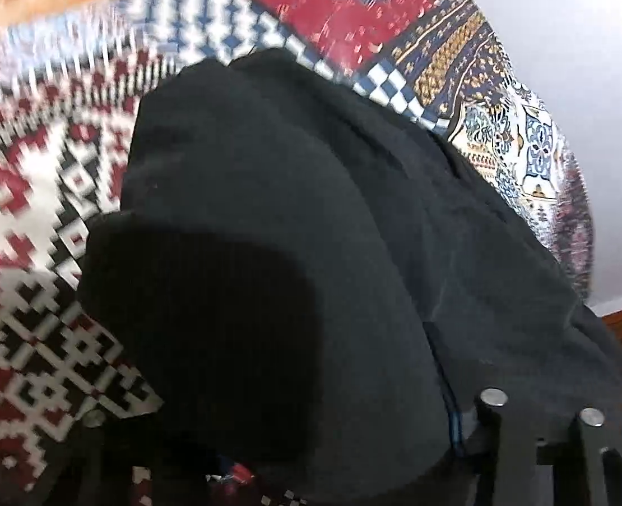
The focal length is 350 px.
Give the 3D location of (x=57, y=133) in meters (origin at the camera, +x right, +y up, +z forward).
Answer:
(-0.096, 0.043, 0.097)

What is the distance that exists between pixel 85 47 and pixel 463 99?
12.94 inches

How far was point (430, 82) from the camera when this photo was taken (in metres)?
0.273

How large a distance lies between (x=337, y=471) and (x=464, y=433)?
0.103 ft

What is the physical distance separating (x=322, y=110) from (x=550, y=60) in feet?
4.098

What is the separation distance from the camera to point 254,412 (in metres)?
0.067

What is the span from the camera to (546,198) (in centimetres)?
40.6

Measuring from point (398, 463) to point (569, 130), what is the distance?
4.736 feet

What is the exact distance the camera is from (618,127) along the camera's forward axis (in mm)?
857

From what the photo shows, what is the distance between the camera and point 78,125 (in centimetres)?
10.7

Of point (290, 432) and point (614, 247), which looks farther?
point (614, 247)

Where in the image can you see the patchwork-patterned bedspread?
(6, 230)

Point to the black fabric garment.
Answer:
[319,242]

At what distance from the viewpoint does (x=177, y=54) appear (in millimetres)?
167

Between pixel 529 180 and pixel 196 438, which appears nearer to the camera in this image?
pixel 196 438

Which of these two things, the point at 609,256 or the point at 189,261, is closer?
the point at 189,261

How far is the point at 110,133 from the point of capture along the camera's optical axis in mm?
120

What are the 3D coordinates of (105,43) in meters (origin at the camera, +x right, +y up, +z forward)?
(-0.116, 0.112, 0.137)

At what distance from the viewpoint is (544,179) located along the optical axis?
40.3 centimetres
